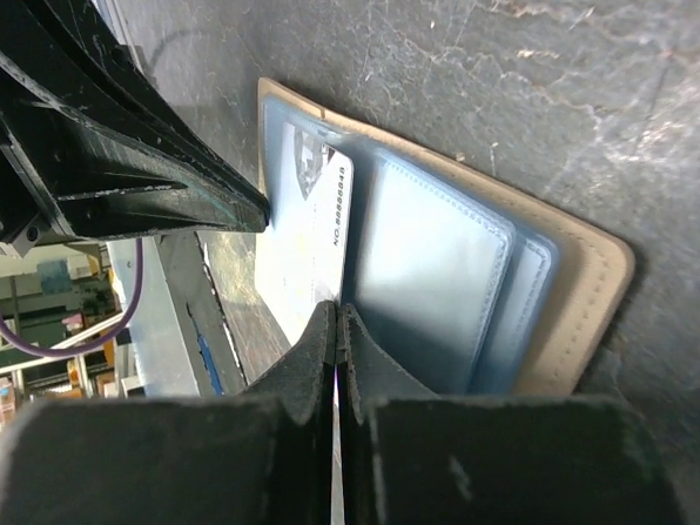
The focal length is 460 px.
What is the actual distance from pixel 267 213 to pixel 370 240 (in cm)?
7.0

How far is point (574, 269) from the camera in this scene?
8.9 cm

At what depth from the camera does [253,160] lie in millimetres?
221

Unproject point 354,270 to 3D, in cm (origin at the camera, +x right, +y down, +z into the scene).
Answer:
(0.1, 0.3, 14.7)

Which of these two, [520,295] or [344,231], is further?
[344,231]

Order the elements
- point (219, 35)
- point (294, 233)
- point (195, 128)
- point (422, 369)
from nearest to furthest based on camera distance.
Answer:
1. point (422, 369)
2. point (294, 233)
3. point (219, 35)
4. point (195, 128)

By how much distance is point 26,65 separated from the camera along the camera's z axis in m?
0.136

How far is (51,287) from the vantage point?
4.469 metres

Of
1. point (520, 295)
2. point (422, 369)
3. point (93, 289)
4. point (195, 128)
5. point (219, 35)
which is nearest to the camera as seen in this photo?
point (520, 295)

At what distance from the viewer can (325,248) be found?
0.152m

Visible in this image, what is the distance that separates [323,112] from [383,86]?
0.029 m

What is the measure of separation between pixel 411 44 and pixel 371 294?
71 mm

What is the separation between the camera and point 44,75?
0.141 meters

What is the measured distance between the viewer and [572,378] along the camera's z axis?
95 mm

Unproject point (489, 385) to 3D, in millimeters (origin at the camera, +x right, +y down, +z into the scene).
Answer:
(32, 28, 105)

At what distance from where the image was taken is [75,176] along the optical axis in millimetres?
178

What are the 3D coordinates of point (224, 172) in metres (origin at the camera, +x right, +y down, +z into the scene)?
(-0.050, -0.036, 0.183)

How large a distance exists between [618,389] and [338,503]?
0.188 feet

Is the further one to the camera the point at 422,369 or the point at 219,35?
the point at 219,35

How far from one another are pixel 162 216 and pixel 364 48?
0.369 ft

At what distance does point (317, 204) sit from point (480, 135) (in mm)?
62

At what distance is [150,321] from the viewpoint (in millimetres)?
545

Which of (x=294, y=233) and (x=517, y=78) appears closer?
(x=517, y=78)
